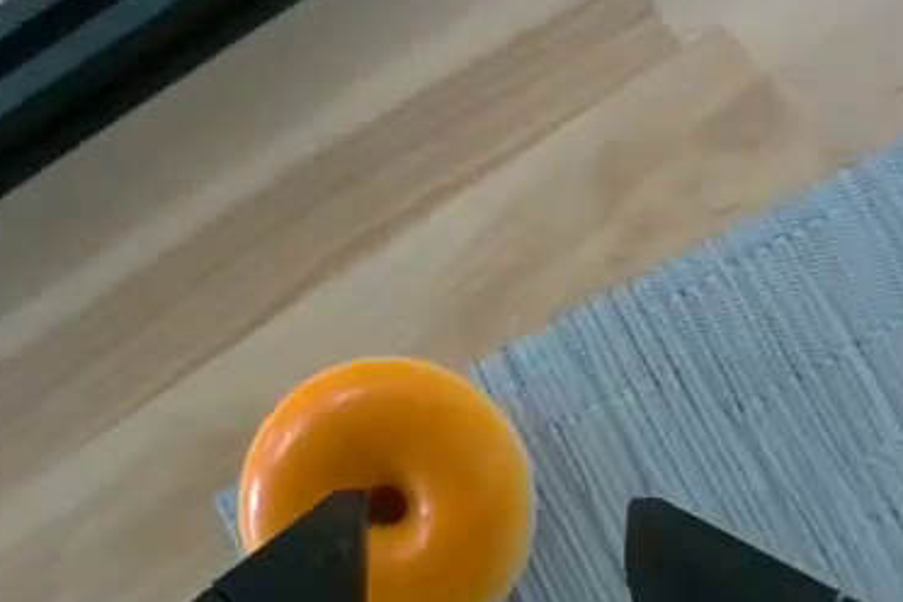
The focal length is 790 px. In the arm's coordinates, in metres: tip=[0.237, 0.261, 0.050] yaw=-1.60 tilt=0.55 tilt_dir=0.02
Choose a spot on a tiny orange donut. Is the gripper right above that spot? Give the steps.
Tiny orange donut: at (409, 493)
Spot straight below the gripper: (502, 532)
Offset right in the image: about -0.015 m
Offset up in the image: about 0.007 m
Image right, in the arm's axes = (cos(yaw), sin(yaw)) = (cos(-1.60), sin(-1.60)) = (-0.029, -1.000)
Image up, in the arm's axes = (-sin(yaw), cos(yaw)) = (1.000, -0.029)
Move = offset right * image right + offset up * image up = -0.015 * (-0.029, -1.000) + 0.007 * (1.000, -0.029) = (0.007, 0.015) m
Target = tip + move = (0.237, 0.261) + (0.007, 0.015) = (0.244, 0.276) m
Distance to move = sqrt(0.007^2 + 0.015^2) = 0.017 m
Lined up (within 0.02 m)? 0.017 < 0.02, so yes
